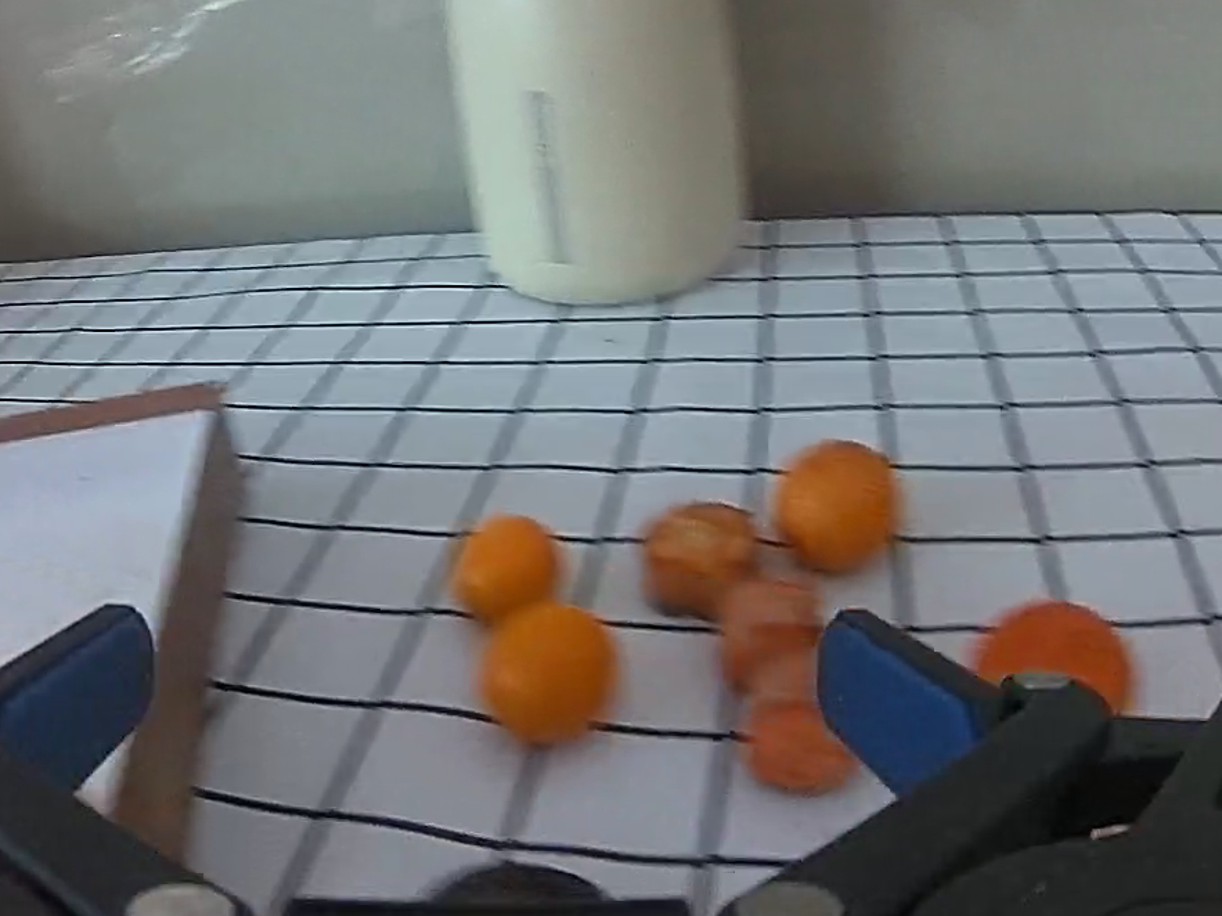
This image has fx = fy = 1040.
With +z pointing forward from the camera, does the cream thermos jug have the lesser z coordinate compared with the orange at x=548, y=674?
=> No
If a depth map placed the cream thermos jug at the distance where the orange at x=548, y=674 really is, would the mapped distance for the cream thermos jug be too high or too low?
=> Too low
